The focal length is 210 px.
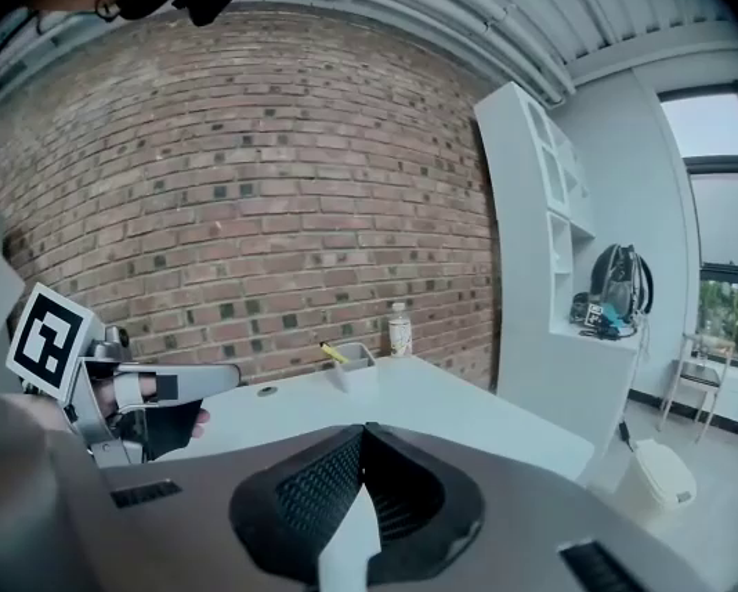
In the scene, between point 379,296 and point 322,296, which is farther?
point 379,296

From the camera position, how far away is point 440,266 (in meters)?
0.829

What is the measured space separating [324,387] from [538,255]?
94.1 centimetres

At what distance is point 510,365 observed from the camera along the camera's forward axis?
2.863 feet

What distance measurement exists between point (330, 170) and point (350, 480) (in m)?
0.763

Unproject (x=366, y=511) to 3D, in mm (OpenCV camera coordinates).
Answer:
(-2, 263, 180)

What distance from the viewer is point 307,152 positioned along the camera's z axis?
1.995 feet

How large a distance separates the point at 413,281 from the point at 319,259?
0.353 meters

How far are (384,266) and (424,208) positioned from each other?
30.1cm

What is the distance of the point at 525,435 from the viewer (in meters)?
0.251

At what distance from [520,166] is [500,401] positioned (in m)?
0.948

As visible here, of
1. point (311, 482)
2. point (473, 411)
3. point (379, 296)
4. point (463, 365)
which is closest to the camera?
point (311, 482)

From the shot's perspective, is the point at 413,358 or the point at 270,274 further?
the point at 413,358

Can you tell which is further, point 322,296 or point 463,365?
point 463,365

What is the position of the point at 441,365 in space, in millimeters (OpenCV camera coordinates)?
(318, 300, 850)

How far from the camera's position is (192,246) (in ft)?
1.598

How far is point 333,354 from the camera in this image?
48.9 centimetres

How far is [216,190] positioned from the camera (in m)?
0.506

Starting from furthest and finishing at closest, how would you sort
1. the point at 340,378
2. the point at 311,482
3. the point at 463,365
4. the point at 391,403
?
1. the point at 463,365
2. the point at 340,378
3. the point at 391,403
4. the point at 311,482

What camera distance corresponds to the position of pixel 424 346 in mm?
807

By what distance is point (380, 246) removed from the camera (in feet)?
2.361

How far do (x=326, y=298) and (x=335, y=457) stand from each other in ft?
1.942

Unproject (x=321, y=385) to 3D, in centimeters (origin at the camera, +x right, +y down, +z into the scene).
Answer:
(-13.0, 23.9, 52.4)
